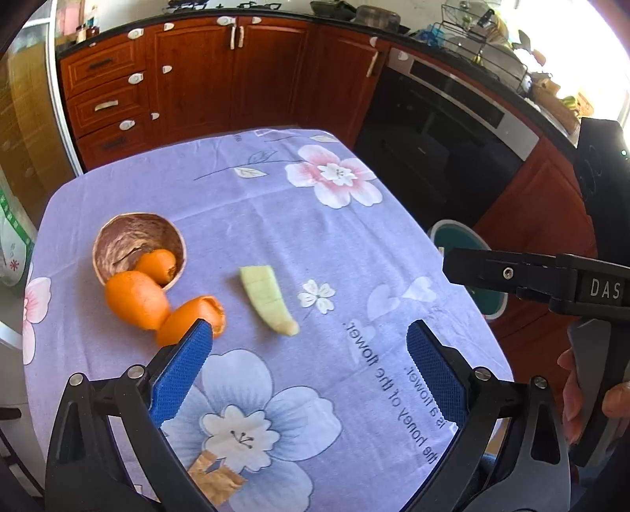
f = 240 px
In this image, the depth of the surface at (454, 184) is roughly 636 millimeters.
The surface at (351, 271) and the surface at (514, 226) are 581 millimeters apart.
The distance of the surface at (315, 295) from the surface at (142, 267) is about 177 millimeters.
